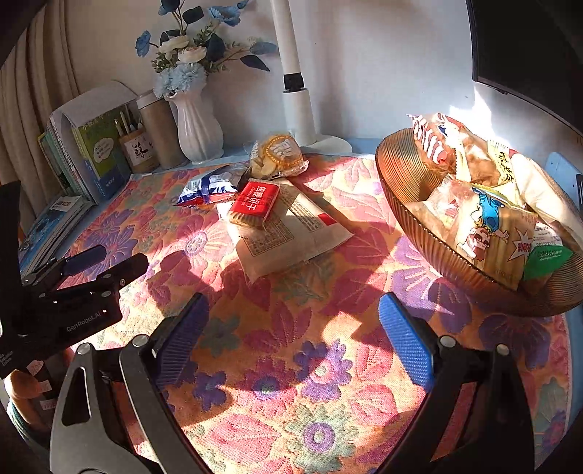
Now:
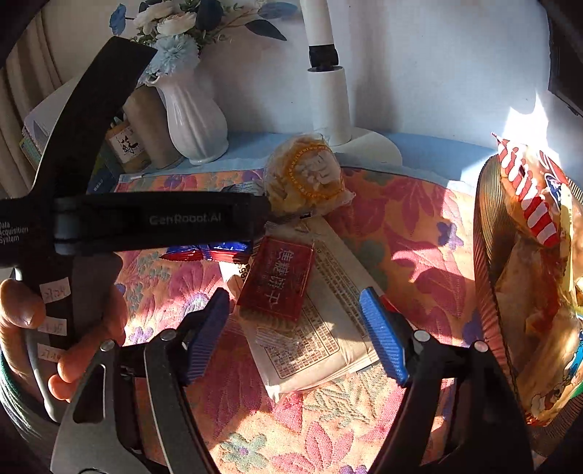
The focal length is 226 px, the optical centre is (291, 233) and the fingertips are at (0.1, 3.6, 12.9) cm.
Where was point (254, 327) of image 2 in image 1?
[237, 228]
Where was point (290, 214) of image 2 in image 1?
[266, 176]
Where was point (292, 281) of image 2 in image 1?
[264, 199]
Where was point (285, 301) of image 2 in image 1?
[258, 207]
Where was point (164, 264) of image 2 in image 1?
[173, 221]
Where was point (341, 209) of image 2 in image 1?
[302, 177]
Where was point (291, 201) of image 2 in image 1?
[266, 168]
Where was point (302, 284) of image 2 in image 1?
[270, 203]
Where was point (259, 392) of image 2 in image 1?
[237, 281]
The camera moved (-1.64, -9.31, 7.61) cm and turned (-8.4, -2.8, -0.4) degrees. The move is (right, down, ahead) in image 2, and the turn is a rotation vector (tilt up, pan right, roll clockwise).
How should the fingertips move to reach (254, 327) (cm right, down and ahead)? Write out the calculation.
Same point in image 1: (237, 228)
Lens distortion: small
Without the rotation = (237, 228) rotated by (8.4, 2.8, 0.4) degrees = (248, 194)
Shift in y = 194 - 327 = -133 px
Pixels from centre = 194 - 233 = -39 px
Depth = (focal length × move down - pixels from centre × move ahead) / shift = (226 × (-9.31) - (-39) × 7.61) / (-133) = (-2104.06 - (-296.79)) / (-133) = -1807.27 / (-133) = 13.6 cm
Right of the camera ≈ -2.4 cm
Down from the camera ≈ 6.0 cm
Offset = (right, down, depth) - fingertips = (-2.4, 6.0, 13.6) - (0.1, 3.6, 12.9) = (-2.5, 2.4, 0.7) cm
Between the fingers? no
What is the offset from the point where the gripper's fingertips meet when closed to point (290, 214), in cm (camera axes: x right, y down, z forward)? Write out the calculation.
Same point in image 1: (266, 176)
Lens distortion: small
Without the rotation = (266, 176) rotated by (8.4, 2.8, 0.4) degrees = (277, 139)
Shift in y = 139 - 214 = -75 px
Pixels from centre = 139 - 233 = -94 px
Depth = (focal length × move down - pixels from centre × move ahead) / shift = (226 × (-9.31) - (-94) × 7.61) / (-75) = (-2104.06 - (-715.34)) / (-75) = -1388.72 / (-75) = 18.5 cm
Right of the camera = (x - centre x) × depth / focal length = (290 - 291) × 18.5 / 226 = -0.1 cm
Down from the camera = (y - centre y) × depth / focal length = (214 - 233) × 18.5 / 226 = -1.6 cm
Offset = (right, down, depth) - fingertips = (-0.1, -1.6, 18.5) - (0.1, 3.6, 12.9) = (-0.2, -5.2, 5.6) cm
Between the fingers? no
